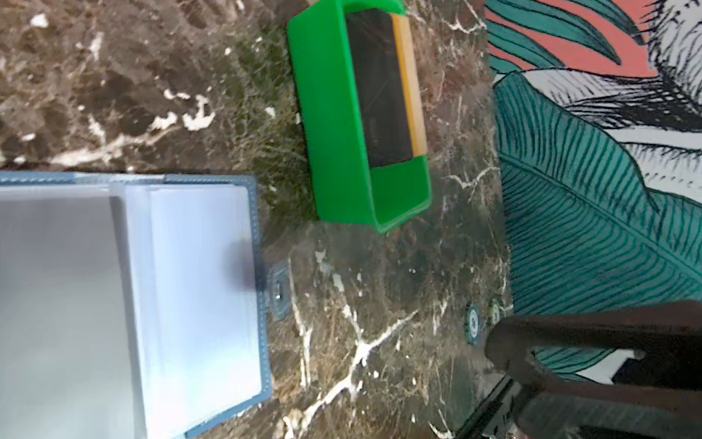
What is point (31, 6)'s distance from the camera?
148 mm

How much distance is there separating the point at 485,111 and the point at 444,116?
0.16 meters

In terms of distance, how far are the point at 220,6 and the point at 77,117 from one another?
0.10 meters

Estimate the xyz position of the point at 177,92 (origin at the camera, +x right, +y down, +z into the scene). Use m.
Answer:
(-0.078, -0.053, 0.207)

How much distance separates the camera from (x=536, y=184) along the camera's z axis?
76.6 cm

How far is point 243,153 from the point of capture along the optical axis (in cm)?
24.3

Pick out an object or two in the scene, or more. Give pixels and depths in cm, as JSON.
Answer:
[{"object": "tan card", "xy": [409, 80], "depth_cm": 33.1}, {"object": "green tray", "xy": [353, 104], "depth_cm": 26.5}, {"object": "grey credit card", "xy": [46, 344], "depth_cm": 13.8}]

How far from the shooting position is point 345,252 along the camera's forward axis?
0.33 m

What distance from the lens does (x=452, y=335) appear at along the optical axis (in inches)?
19.43

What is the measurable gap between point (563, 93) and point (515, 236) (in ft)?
0.63

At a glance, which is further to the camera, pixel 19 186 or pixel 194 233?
pixel 194 233

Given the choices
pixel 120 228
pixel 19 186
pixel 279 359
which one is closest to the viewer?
pixel 19 186

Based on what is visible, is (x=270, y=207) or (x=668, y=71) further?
(x=668, y=71)

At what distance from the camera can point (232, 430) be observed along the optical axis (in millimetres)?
222

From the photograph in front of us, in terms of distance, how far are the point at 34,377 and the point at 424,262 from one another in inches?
13.86

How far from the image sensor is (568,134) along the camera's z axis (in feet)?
2.45

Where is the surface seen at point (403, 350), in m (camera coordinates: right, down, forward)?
(0.036, 0.095, 0.398)

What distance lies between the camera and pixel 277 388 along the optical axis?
0.837 ft
